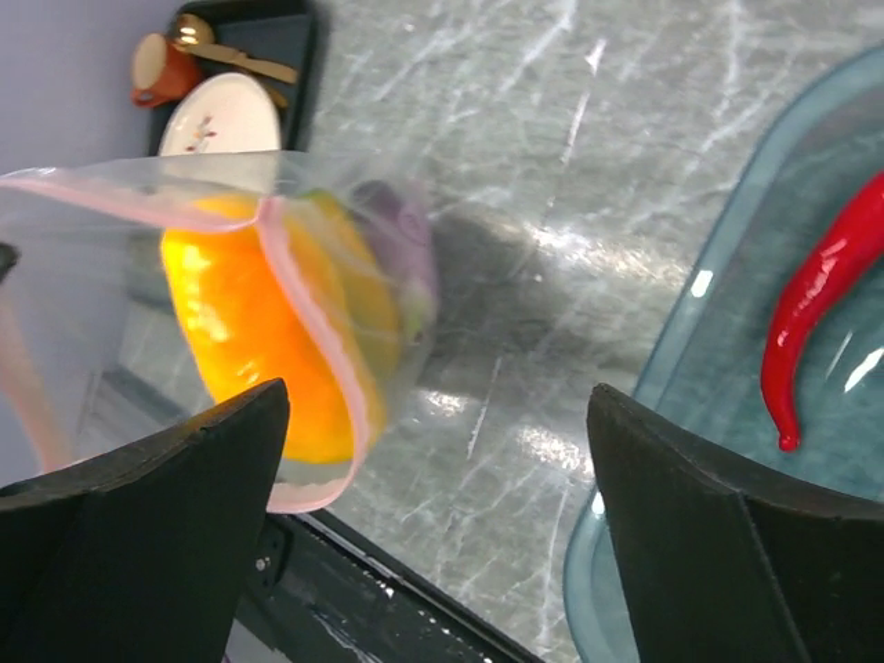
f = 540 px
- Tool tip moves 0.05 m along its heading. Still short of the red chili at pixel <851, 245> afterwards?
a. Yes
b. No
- a.
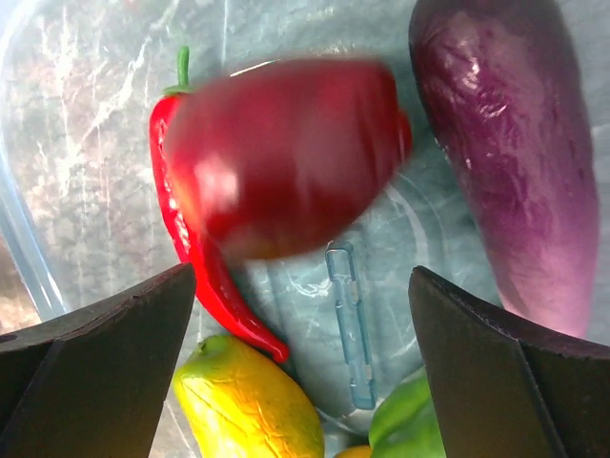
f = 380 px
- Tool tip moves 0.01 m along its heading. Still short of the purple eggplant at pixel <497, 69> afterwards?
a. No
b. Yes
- b.
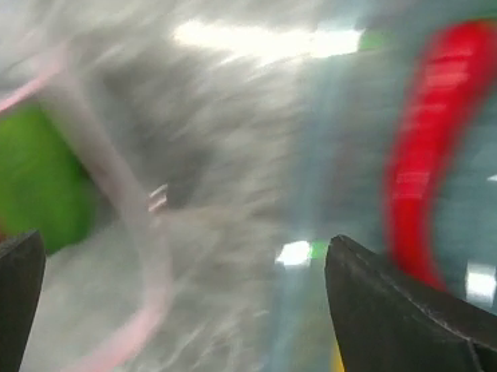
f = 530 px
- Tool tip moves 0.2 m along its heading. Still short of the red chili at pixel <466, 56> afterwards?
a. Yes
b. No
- b.
